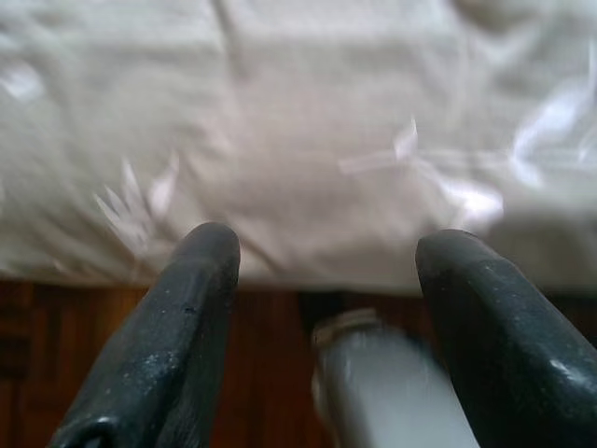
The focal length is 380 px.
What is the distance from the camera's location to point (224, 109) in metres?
0.21

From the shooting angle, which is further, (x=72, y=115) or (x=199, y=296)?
(x=72, y=115)

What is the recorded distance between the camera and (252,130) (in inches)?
8.33

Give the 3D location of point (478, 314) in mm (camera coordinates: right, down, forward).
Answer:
(33, 17, 69)

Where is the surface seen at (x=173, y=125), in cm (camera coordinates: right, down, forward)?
(-7.1, -5.4, 21.2)

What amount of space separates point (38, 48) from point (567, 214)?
305 mm

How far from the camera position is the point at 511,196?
0.20 metres

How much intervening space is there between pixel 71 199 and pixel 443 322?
0.688 ft

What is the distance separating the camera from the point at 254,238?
0.22 metres

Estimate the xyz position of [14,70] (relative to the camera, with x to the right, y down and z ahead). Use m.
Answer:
(-0.160, -0.085, 0.213)

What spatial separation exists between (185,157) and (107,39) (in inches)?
3.10

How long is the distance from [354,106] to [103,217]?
0.15 meters

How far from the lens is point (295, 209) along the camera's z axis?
0.21m

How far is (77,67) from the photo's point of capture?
0.693 feet

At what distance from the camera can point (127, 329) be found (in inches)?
2.36

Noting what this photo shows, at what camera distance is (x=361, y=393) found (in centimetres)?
20.7

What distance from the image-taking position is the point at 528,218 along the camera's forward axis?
204mm

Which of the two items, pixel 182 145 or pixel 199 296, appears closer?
pixel 199 296

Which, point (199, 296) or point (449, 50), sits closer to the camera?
point (199, 296)

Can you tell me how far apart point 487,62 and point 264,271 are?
0.17 meters

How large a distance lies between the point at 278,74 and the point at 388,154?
0.08 m
